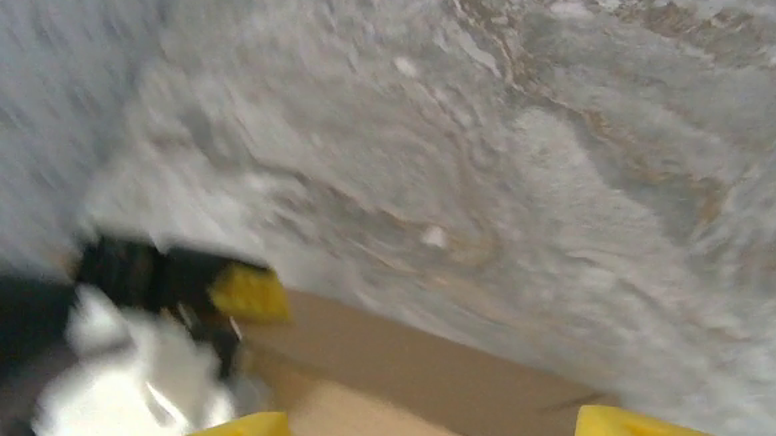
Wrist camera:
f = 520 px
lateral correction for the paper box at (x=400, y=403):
Left
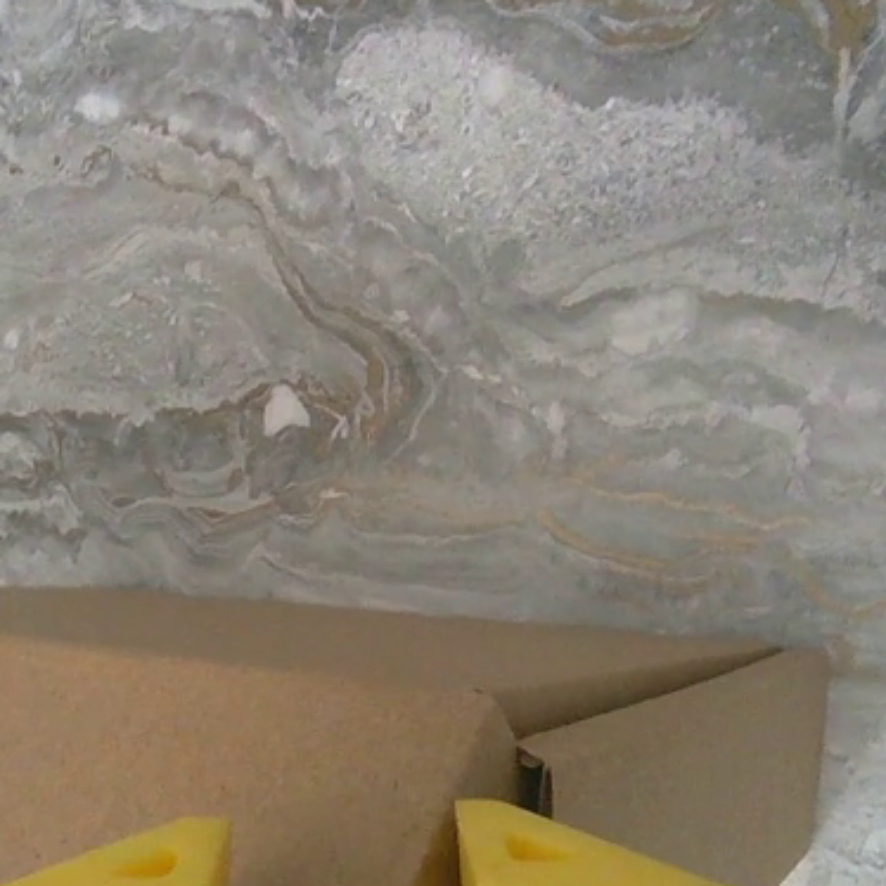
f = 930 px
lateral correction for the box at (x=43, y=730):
Left
